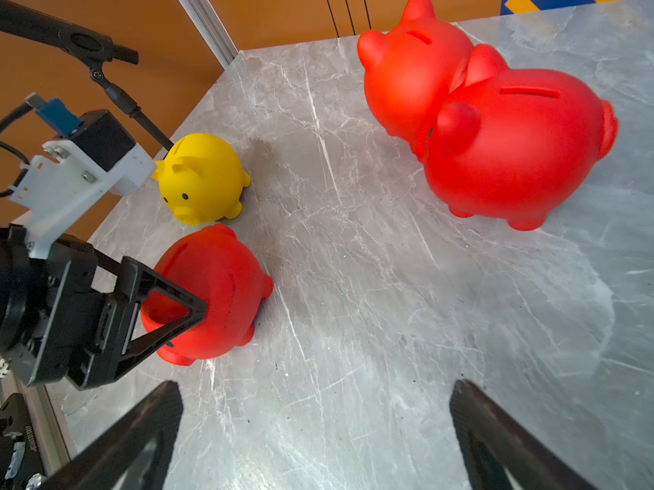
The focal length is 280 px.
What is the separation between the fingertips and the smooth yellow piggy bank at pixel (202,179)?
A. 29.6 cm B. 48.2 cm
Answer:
A
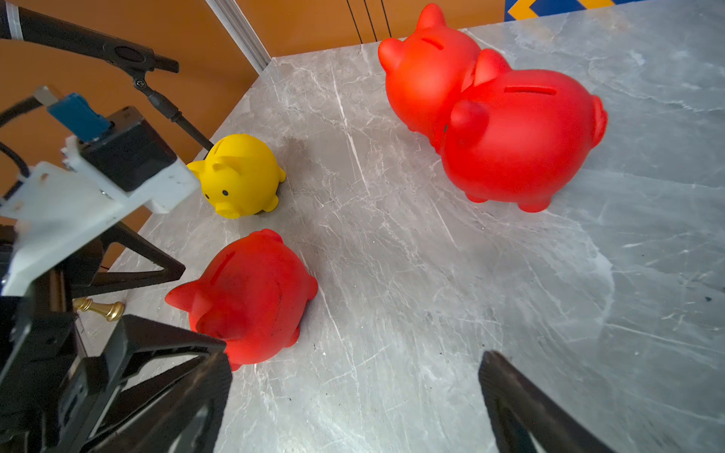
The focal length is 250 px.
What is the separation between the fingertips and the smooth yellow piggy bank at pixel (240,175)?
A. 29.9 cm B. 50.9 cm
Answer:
A
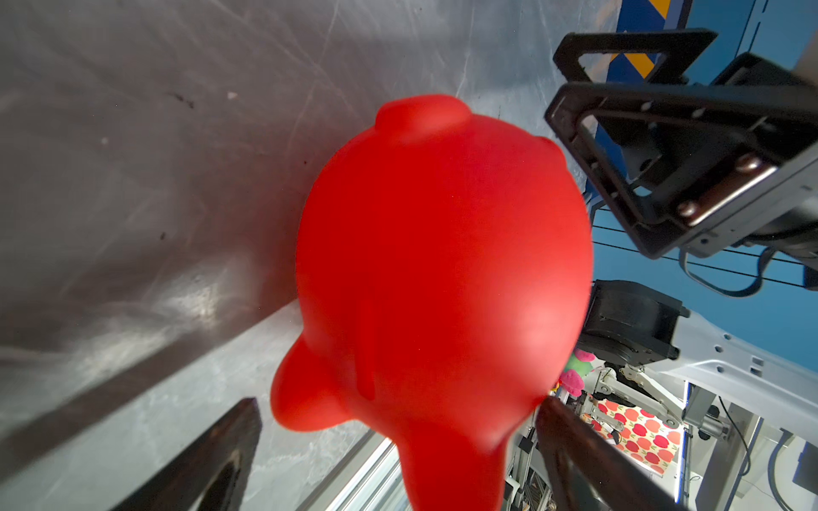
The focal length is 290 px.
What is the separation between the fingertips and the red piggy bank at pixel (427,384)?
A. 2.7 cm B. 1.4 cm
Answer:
A
